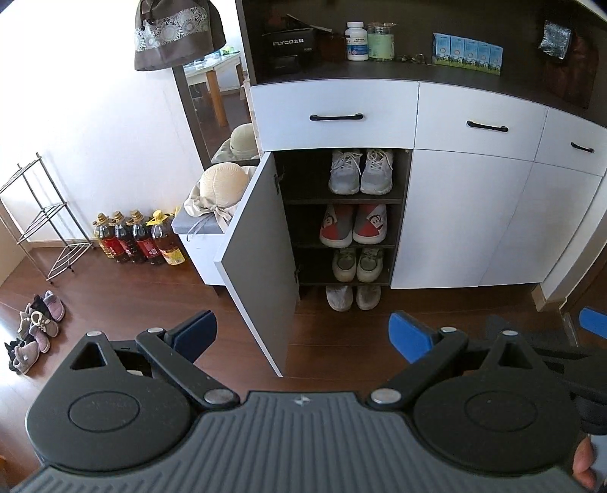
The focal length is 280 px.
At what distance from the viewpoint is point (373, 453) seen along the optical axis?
1.77 inches

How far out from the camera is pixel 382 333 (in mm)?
1098

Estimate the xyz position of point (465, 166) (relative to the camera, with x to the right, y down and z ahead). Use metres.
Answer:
(0.424, -0.225, 0.644)

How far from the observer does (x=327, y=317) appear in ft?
3.867

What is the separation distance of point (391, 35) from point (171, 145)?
881 millimetres

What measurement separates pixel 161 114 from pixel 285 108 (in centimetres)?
60.2

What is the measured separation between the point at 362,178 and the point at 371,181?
0.105ft

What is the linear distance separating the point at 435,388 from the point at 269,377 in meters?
1.098

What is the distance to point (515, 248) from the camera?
2.717 feet

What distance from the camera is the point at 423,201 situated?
2.470 ft

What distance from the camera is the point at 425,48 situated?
0.644 metres

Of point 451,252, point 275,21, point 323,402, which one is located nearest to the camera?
point 323,402

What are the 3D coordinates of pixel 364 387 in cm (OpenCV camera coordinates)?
(21.8, 50.6, 95.8)

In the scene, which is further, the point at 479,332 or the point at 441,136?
the point at 479,332

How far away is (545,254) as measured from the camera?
0.822m

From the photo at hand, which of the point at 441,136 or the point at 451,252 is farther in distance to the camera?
the point at 451,252

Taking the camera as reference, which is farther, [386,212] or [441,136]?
[386,212]

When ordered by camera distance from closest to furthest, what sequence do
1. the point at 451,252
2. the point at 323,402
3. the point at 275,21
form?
the point at 323,402 → the point at 275,21 → the point at 451,252

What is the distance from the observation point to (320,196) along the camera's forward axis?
833 millimetres

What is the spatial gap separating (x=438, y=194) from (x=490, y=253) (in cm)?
36.1

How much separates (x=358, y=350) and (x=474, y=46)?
117.6cm

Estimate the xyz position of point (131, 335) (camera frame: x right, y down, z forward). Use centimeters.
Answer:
(-94.8, 45.5, 128.7)

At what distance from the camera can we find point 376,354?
104.2 centimetres
